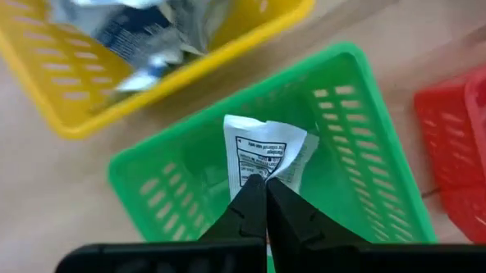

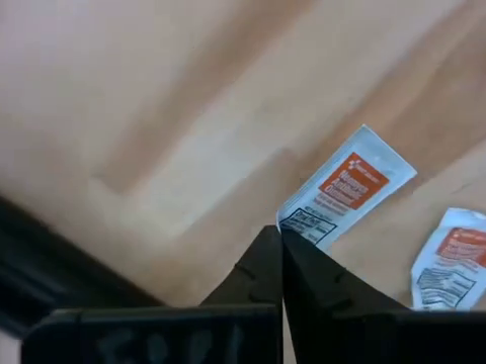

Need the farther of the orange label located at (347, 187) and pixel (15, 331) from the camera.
Pixel (15, 331).
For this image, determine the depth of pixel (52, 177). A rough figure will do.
16 cm.
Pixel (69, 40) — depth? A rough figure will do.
12 cm.
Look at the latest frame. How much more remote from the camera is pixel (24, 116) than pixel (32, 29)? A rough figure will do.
2 cm.
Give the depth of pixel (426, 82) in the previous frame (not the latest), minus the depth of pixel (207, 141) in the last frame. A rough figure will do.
3 cm.
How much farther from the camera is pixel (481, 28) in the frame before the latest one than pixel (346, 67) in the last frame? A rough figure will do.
5 cm.
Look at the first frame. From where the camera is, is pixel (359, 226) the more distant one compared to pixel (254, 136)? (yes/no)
Yes.
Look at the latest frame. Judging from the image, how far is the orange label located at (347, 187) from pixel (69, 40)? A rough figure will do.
11 cm.
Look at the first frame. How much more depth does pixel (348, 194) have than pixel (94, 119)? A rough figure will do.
7 cm.
